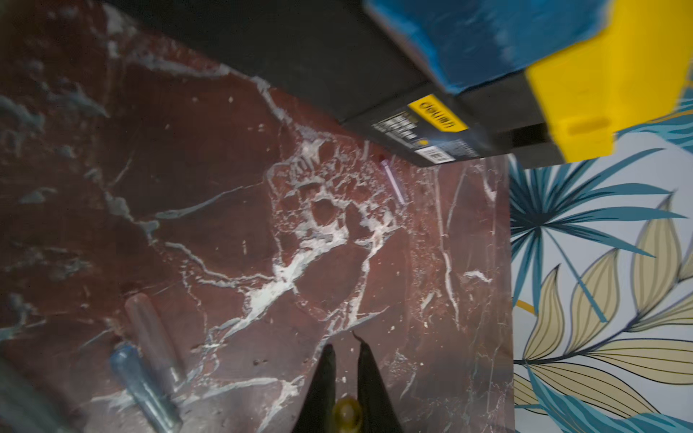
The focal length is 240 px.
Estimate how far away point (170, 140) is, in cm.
12.7
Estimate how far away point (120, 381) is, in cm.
11.1
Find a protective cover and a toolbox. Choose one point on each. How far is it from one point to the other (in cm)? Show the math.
Protective cover: at (149, 336), depth ≈ 11.8 cm
Toolbox: at (585, 74), depth ≈ 9.9 cm
Difference in the image plane ≈ 22.2 cm
Depth difference = 11.8 − 9.9 = 1.9 cm
Total distance = √(difference in the image plane² + depth difference²) = √(22.2² + 1.9²) = 22.3 cm
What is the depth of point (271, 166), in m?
0.165
